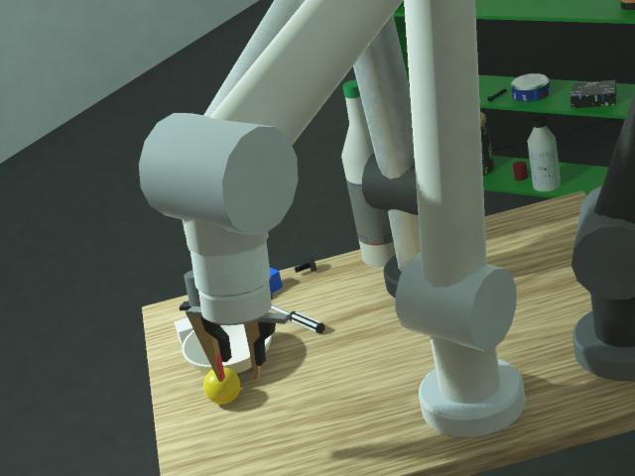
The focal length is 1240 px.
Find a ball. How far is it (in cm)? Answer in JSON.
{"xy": [221, 389], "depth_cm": 170.1}
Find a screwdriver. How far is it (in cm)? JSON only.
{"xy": [303, 320], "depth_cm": 185.3}
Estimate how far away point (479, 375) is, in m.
1.551
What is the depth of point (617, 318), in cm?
158.9
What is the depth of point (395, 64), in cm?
169.7
